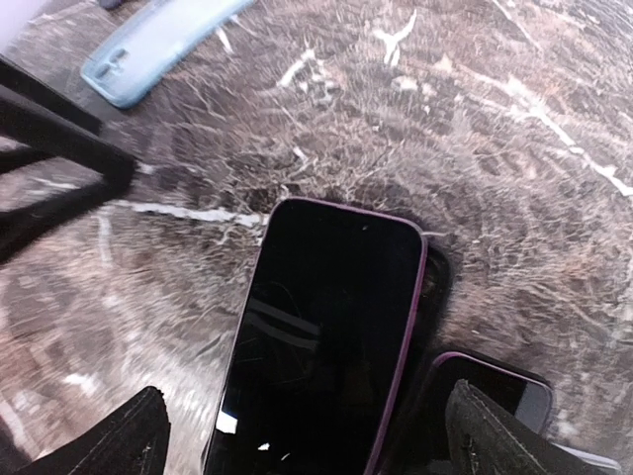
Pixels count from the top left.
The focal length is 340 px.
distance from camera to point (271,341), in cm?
approximately 14.9 centimeters
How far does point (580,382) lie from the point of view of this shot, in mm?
approximately 133 millimeters
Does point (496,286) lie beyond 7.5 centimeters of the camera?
yep
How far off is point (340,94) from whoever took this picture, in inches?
approximately 7.5 inches
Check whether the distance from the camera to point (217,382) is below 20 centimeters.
yep
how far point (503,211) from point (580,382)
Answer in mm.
approximately 108 millimeters
